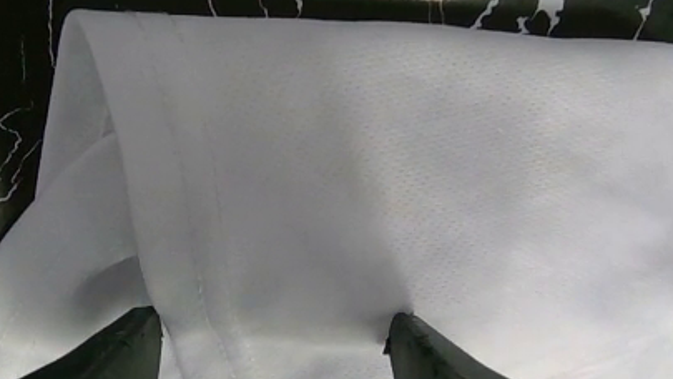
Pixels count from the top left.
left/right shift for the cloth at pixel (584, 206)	2.9 inches right
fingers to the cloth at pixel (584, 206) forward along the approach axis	0.9 inches
